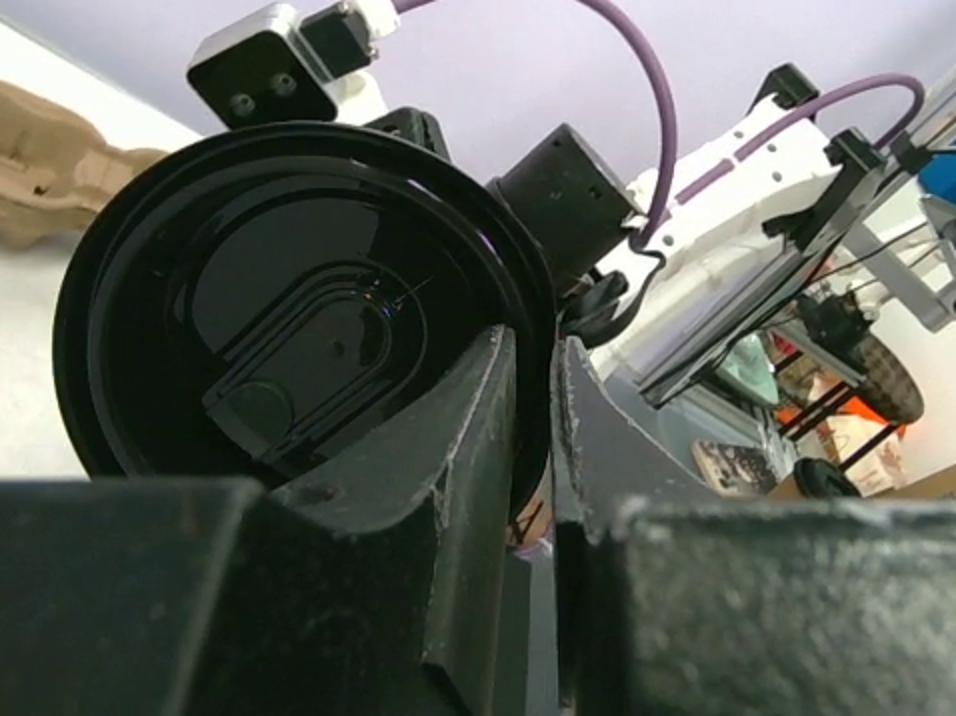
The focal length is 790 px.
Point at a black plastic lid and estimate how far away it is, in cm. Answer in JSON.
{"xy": [285, 281], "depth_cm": 15.5}
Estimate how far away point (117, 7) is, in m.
0.740
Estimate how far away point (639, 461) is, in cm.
8.6
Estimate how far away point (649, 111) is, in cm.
79.8
